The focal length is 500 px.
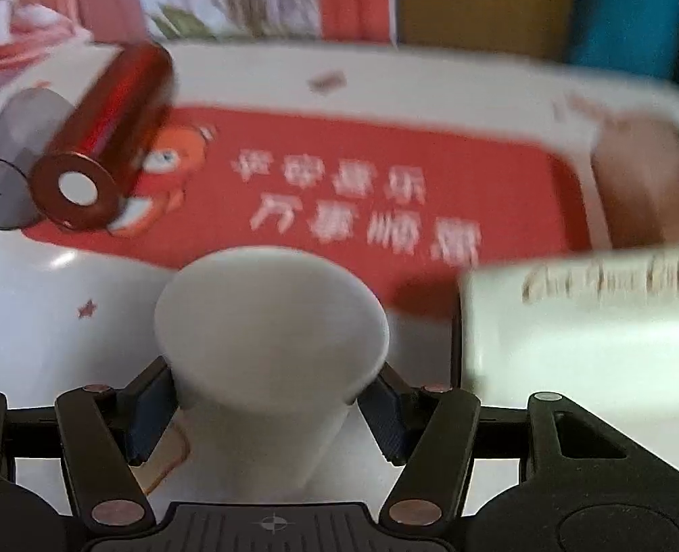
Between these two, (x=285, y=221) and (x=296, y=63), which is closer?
(x=285, y=221)

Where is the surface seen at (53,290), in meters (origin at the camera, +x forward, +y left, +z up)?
(0.256, 0.163, -0.010)

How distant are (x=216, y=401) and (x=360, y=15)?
26.33 inches

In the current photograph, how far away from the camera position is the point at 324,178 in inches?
12.50

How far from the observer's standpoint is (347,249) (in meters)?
0.274

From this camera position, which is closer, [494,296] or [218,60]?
[494,296]

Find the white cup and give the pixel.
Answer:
(271,355)

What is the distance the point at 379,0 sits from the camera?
631 mm

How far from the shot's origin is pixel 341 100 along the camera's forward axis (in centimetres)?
38.9

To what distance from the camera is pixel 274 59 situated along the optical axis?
1.476 feet

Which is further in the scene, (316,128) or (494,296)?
(316,128)

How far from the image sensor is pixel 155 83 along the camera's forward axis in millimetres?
352

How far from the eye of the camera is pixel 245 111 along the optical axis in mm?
383

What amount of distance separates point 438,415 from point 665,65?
504mm

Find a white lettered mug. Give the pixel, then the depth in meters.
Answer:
(623,335), 0.143 meters

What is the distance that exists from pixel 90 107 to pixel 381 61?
266mm

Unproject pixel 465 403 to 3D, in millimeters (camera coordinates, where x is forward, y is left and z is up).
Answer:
(95, -25, -25)

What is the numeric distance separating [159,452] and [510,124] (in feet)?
1.065

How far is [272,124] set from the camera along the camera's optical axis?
1.208 ft
